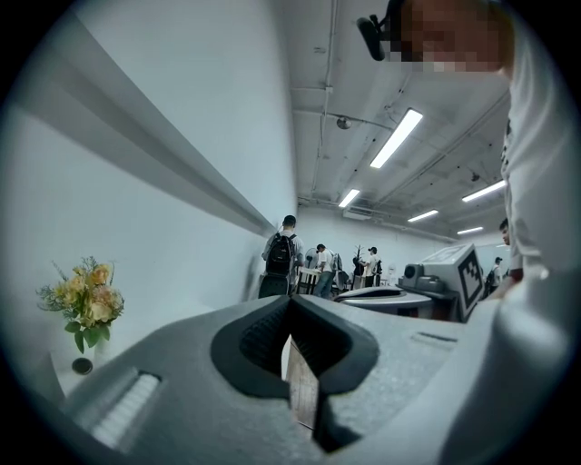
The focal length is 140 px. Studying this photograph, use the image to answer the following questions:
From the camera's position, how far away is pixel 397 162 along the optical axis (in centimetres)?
230.6

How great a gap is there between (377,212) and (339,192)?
1.725 metres

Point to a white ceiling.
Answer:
(313, 54)

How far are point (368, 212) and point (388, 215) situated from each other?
0.883 meters

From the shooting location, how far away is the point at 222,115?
1.441ft

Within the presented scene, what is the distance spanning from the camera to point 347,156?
2.528 meters

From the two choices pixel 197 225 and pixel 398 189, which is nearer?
pixel 197 225

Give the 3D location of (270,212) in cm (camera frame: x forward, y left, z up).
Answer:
(150.9, 21.2, 20.7)

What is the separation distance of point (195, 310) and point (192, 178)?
708 millimetres

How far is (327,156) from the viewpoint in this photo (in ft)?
8.656

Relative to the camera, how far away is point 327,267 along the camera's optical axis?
3.112 m

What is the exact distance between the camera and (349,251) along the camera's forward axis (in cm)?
447.3

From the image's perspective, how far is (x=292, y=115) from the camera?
1.623m

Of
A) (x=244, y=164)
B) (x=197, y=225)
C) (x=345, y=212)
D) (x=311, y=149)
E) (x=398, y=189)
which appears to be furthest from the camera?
(x=345, y=212)

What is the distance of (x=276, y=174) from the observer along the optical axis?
145.7cm

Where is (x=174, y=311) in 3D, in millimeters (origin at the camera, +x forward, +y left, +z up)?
(524, 595, -416)

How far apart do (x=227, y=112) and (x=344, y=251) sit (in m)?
4.713

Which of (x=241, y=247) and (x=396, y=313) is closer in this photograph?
(x=396, y=313)
